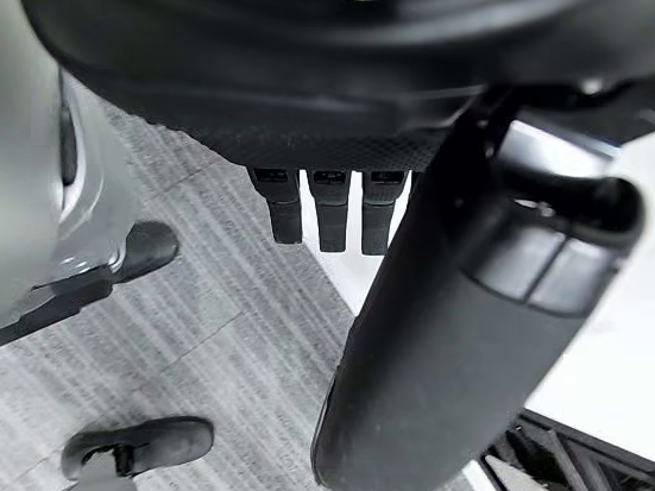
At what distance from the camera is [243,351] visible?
0.563 metres

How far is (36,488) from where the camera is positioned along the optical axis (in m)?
0.480

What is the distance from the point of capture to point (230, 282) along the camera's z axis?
0.565 metres

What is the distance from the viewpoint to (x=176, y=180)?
55.7 cm

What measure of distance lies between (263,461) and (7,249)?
0.566m

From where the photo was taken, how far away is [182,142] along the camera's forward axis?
56.3 cm

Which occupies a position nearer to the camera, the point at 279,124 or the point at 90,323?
the point at 279,124

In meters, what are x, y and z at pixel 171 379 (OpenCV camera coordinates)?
(-0.233, 0.203, 0.534)

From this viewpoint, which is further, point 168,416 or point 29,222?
point 168,416

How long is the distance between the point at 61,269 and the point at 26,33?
0.136 metres

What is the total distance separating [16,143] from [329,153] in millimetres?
91

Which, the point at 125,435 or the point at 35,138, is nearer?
the point at 35,138

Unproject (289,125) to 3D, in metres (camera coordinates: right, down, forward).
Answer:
(-0.007, -0.021, 0.066)

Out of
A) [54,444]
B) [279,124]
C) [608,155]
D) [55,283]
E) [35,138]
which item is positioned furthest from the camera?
[54,444]

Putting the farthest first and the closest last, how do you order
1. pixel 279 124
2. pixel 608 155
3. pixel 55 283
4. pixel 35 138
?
pixel 55 283 → pixel 35 138 → pixel 279 124 → pixel 608 155

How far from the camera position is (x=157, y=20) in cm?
4.6

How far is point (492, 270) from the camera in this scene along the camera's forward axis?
0.127ft

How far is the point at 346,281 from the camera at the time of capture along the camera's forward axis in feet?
1.783

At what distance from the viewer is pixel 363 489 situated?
6.1 cm

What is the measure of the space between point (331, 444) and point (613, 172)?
155 mm

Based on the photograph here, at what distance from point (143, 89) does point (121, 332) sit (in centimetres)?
56.0

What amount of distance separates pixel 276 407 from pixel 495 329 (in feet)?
1.954

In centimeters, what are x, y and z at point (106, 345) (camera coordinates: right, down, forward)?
(-31.5, 14.4, 51.8)
